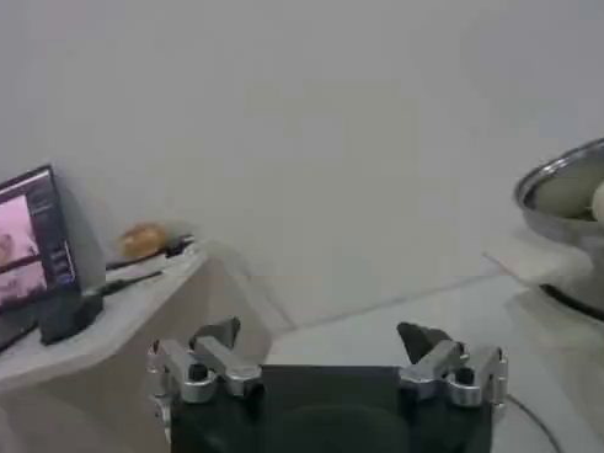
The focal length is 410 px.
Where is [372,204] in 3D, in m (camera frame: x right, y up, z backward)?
(0.118, 0.036, -0.685)

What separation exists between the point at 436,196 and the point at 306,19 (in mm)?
347

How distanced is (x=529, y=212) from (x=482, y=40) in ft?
1.290

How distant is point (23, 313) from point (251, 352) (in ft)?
1.335

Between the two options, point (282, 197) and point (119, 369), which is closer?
point (282, 197)

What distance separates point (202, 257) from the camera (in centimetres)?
71.4

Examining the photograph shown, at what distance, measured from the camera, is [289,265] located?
73.2 cm

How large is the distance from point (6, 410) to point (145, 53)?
0.843 m

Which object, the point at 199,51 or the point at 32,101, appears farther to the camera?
the point at 32,101

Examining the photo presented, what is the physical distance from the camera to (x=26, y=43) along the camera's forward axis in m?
0.713

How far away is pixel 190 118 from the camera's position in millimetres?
699

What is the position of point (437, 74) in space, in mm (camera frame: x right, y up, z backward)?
(207, 232, -621)

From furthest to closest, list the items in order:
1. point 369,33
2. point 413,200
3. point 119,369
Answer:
point 119,369 > point 413,200 > point 369,33

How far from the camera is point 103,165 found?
743mm

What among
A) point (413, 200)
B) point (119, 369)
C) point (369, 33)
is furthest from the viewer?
point (119, 369)

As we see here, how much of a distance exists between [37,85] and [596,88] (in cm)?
91.8

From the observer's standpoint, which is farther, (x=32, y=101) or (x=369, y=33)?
(x=32, y=101)

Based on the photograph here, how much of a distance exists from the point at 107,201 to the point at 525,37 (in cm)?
74.5

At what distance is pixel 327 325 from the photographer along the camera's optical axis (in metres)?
0.729

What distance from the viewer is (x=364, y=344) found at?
62.7 centimetres

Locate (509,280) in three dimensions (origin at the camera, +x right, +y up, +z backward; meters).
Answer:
(0.335, -0.086, -0.649)

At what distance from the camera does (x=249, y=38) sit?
0.652 m

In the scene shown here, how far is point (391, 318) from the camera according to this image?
0.675 meters
